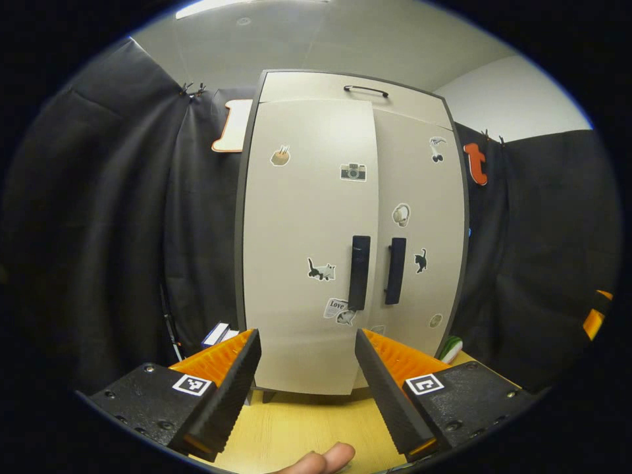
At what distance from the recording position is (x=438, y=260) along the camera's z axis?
392 mm

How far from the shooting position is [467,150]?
71.7 centimetres

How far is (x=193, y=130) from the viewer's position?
677 mm

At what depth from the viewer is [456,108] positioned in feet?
4.030

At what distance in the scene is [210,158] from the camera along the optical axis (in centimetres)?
69.6

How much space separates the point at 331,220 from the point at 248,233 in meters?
0.153

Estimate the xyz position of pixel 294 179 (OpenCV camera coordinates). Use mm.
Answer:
(-38, -119, 369)

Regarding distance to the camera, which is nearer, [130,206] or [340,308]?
[340,308]

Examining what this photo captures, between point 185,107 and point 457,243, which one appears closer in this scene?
point 457,243

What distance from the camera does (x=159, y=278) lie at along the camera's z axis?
608 millimetres

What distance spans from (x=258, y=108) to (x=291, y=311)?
1.591 feet

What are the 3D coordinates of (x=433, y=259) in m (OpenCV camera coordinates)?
(0.247, 0.052, 0.391)

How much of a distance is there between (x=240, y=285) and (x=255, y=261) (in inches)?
2.49

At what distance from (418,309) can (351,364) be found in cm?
20.1

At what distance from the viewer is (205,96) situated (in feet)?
2.207

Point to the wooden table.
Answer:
(296, 434)

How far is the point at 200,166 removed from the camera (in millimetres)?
693

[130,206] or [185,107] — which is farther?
[185,107]
